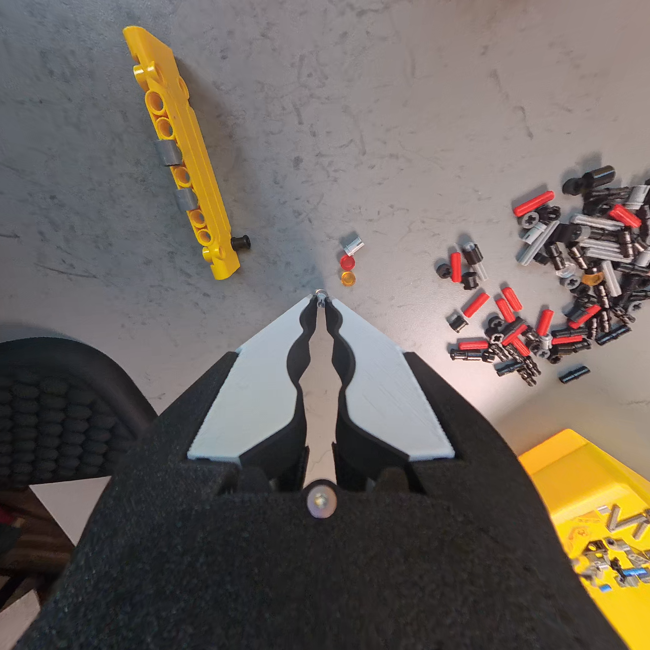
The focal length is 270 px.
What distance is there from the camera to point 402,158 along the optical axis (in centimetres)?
12.5

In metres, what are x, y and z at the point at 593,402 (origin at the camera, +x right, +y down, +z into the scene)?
(0.185, 0.053, 0.188)

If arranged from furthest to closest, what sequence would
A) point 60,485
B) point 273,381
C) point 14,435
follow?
point 60,485, point 14,435, point 273,381

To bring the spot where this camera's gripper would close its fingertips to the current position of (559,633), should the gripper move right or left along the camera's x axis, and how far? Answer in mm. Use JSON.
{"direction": "right", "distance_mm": 32}

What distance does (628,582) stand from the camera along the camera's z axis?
0.286 meters

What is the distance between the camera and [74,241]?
14.9 centimetres

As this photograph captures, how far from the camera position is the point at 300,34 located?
0.348 feet

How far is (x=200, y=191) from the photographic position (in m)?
0.116

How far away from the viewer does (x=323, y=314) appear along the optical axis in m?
0.164

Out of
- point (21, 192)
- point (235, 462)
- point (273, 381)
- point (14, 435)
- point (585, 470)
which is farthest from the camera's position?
point (14, 435)

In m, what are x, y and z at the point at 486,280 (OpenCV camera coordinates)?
(0.089, -0.024, 0.150)

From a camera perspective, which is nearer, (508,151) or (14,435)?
(508,151)

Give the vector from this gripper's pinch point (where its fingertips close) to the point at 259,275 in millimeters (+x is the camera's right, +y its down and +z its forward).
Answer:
(-37, -14, 2)

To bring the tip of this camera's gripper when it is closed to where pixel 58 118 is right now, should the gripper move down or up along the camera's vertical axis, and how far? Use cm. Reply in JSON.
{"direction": "up", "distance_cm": 7.8}

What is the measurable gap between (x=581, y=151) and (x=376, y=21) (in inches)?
4.04

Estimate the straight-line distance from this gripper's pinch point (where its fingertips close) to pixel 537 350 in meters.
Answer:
0.133

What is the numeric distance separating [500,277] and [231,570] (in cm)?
16.7

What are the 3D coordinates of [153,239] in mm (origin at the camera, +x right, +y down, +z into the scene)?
(-92, -46, 147)

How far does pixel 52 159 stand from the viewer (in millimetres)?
131

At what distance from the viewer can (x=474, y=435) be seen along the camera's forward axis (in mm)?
68

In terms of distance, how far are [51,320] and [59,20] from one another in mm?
152

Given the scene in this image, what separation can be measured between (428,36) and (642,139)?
102 millimetres

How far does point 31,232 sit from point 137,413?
12.6cm

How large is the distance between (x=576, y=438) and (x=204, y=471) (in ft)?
0.795

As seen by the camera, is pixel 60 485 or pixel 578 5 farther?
pixel 60 485

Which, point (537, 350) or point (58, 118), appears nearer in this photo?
point (58, 118)

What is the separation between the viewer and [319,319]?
167 mm
